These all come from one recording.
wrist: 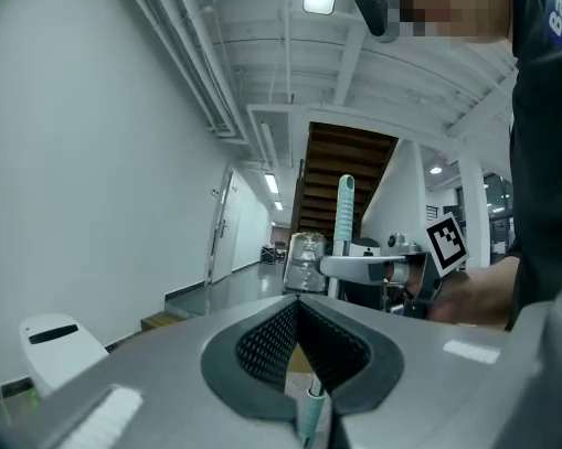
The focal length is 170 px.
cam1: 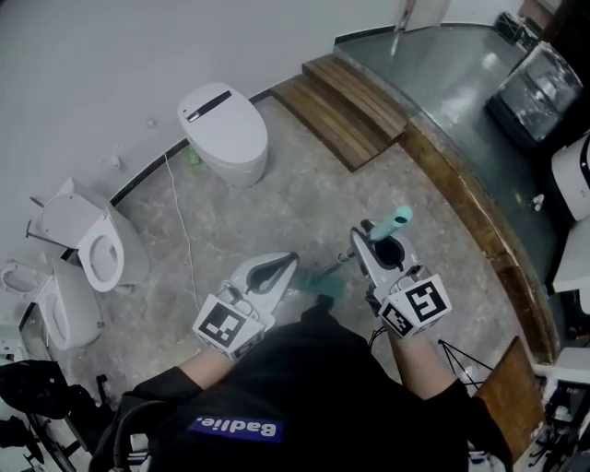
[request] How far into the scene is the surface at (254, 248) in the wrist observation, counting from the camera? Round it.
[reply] 4.7 m.
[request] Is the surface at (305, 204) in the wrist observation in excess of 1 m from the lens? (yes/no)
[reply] Yes.
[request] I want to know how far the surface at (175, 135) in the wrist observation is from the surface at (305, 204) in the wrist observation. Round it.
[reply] Estimated: 2.2 m.
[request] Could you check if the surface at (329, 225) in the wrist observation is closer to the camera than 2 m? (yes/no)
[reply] No.
